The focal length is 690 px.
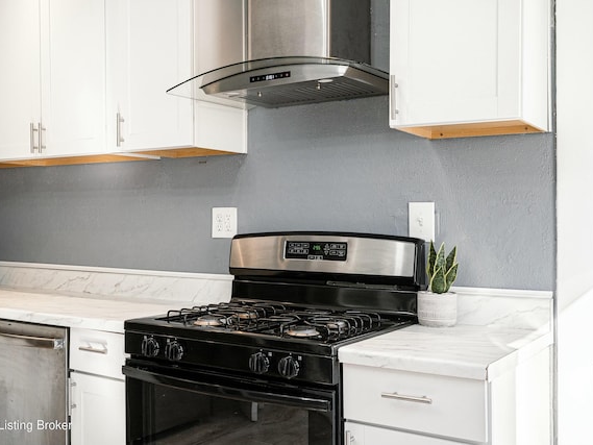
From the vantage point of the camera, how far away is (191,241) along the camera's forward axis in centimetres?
292

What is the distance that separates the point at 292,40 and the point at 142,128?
697 mm

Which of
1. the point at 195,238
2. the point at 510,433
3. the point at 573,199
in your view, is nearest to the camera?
the point at 510,433

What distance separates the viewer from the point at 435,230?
2.32m

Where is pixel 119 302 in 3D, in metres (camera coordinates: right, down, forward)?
(-0.73, 0.33, 2.83)

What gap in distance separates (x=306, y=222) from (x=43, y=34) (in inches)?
56.6

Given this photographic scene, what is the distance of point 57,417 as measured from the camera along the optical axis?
8.06ft

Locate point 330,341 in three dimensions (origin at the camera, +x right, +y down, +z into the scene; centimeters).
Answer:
(9, 32, 185)

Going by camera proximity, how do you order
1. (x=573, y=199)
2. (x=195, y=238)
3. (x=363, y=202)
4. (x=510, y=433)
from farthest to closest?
(x=195, y=238) > (x=363, y=202) > (x=573, y=199) > (x=510, y=433)

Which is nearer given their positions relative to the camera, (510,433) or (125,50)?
(510,433)

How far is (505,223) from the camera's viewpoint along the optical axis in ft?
7.21

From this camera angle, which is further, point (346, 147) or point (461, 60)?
point (346, 147)

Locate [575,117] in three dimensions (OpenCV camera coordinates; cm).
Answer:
(84, -32, 207)

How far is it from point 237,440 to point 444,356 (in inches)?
25.9

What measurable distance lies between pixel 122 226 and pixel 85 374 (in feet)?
2.96

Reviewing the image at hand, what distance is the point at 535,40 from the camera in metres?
2.01

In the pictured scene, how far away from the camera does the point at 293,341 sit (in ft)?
6.07

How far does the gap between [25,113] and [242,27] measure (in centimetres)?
112

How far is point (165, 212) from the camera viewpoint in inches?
118

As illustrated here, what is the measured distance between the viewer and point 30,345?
252 centimetres

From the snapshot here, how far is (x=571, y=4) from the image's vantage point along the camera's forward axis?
2081mm

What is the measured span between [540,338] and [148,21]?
1.78 meters

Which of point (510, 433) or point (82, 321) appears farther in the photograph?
point (82, 321)
